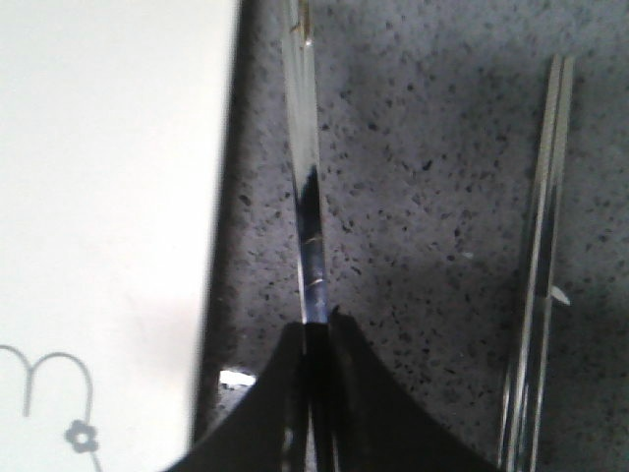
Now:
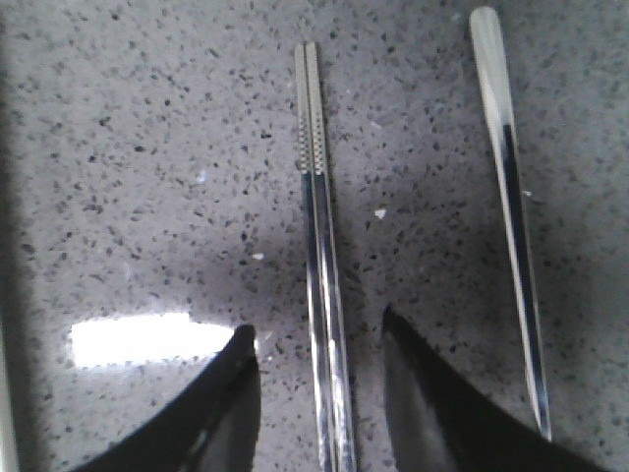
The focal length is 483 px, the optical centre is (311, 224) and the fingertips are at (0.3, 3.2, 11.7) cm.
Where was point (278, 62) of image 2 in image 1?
[530, 69]
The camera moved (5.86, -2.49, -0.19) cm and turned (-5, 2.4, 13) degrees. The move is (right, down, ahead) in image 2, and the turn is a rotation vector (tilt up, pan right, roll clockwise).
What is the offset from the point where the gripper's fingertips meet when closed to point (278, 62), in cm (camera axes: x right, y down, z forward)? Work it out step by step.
In image 1: (530, 69)
Lens distortion: small
Corrected for the turn = (530, 69) rotated by (5, -2.4, -13) degrees = (468, -20)
Disparity in x = 468 - 278 = 190 px
Pixels from centre = 468 - 311 = 157 px
Depth = (focal length × move right - pixels from centre × move ahead) / disparity = (483 × 5.86 - 157 × (-0.19)) / 190 = (2830.38 - (-29.83)) / 190 = 2860.21 / 190 = 15.1 cm
Right of the camera = (x - centre x) × depth / focal length = (278 - 311) × 15.1 / 483 = -1.0 cm
Down from the camera = (y - centre y) × depth / focal length = (62 - 224) × 15.1 / 483 = -5.1 cm
From the fingertips = (right, down, depth) - fingertips = (-1.0, -5.1, 15.1) - (0.3, 3.2, 11.7) = (-1.3, -8.3, 3.4) cm
Between the fingers? no
